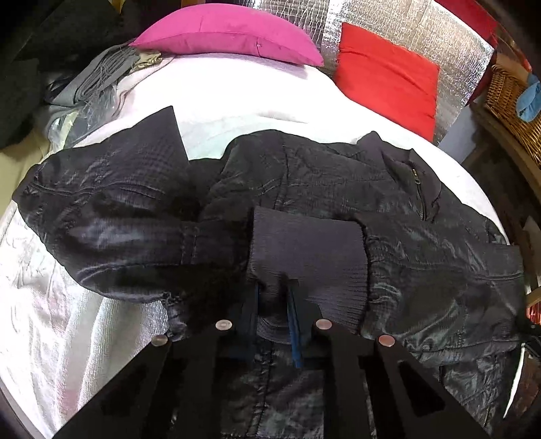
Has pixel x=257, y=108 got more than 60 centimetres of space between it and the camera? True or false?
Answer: false
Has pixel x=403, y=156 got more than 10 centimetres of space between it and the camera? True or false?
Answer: true
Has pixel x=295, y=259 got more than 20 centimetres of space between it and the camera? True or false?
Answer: false
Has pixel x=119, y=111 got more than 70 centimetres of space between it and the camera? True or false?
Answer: false
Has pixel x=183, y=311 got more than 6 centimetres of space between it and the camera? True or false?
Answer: true
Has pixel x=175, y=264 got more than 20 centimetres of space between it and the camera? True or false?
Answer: false
